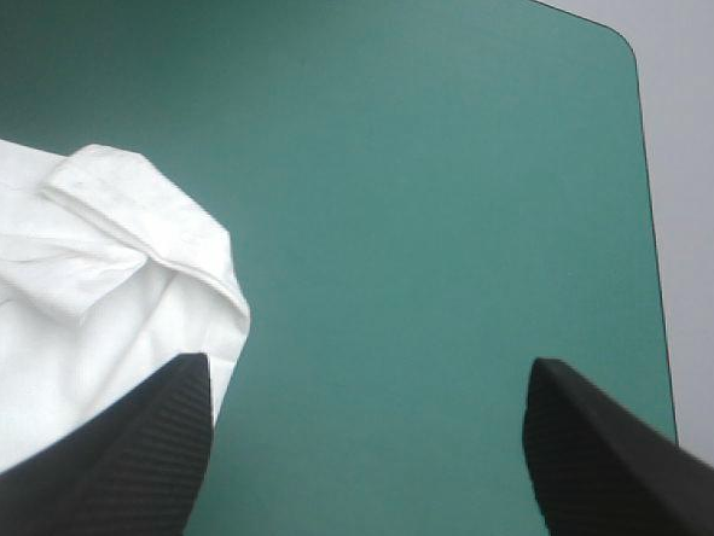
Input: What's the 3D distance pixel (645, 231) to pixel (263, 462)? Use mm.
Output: 348
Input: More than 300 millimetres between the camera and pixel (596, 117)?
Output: yes
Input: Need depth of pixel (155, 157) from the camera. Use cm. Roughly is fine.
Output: 38
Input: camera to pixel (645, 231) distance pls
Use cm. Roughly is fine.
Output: 48
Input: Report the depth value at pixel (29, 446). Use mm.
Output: 312
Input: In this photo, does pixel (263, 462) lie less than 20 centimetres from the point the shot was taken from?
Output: no
